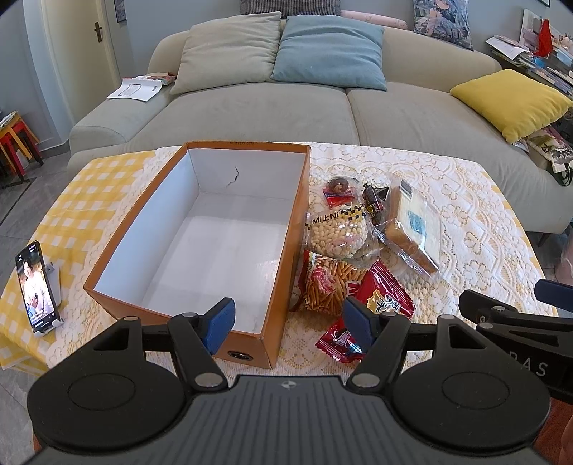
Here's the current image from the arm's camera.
**Question:** Given the grey sofa at (286,111) and the spot at pixel (402,337), return the one farther from the camera. Reply in plain English.
**Answer:** The grey sofa at (286,111) is deeper.

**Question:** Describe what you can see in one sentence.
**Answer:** A brown box with a white interior and several packaged items sit on a patterned tablecloth in front of a grey sofa with cushions, with black gripper parts in the foreground.

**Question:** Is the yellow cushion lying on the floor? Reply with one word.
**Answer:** No

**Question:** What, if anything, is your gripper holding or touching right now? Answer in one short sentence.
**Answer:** My gripper doesn't appear to be holding anything.

**Question:** Estimate the camera's range to the red packet at (386,293). Reply in plain English.
**Answer:** Looks like 29.9 centimeters.

**Question:** From the camera's viewpoint, is the spot at pixel (77,176) closer in than the spot at pixel (511,231)?
**Answer:** no

